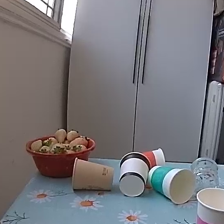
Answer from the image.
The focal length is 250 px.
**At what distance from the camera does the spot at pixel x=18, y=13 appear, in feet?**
3.2 feet

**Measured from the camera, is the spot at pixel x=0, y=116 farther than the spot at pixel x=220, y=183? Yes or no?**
yes

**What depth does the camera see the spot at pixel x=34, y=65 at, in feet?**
4.2 feet

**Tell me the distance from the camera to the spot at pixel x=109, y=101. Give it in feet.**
6.2 feet

